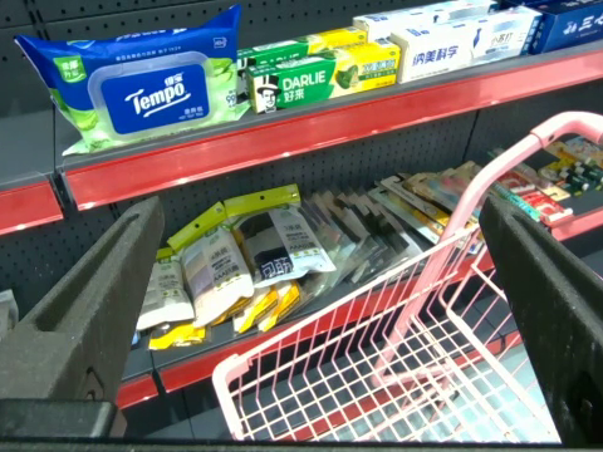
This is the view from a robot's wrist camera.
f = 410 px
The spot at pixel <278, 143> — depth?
47.5cm
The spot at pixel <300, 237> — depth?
81.0cm
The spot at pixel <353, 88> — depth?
52.1cm
